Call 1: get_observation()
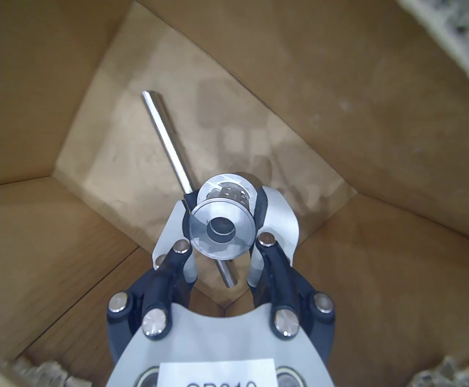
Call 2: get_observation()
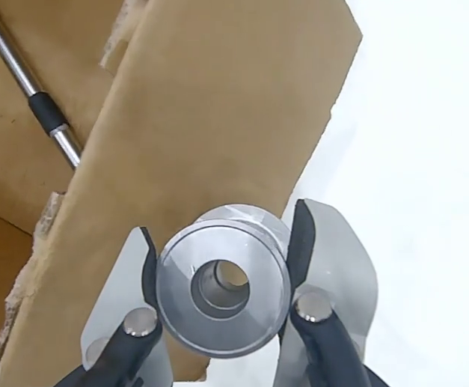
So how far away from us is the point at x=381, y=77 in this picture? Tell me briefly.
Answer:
Close to 27.1cm.
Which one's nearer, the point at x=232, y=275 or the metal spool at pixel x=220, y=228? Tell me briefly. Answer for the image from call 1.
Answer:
The metal spool at pixel x=220, y=228 is nearer the lens.
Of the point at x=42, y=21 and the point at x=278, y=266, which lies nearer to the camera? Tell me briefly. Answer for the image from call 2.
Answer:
Closer: the point at x=278, y=266
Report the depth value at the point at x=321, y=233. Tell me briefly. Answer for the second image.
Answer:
Roughly 9.7cm.
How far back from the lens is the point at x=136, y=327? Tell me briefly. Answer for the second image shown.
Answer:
The point at x=136, y=327 sits about 8.0cm away.
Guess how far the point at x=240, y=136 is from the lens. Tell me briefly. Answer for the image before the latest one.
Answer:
Looks like 19.4cm.
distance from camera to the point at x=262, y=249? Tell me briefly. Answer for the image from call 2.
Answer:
Roughly 9.3cm from the viewpoint.
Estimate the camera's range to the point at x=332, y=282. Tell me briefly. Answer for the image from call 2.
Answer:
About 8.8cm from the camera.
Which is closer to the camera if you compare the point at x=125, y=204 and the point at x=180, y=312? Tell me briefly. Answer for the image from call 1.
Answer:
The point at x=180, y=312 is closest.
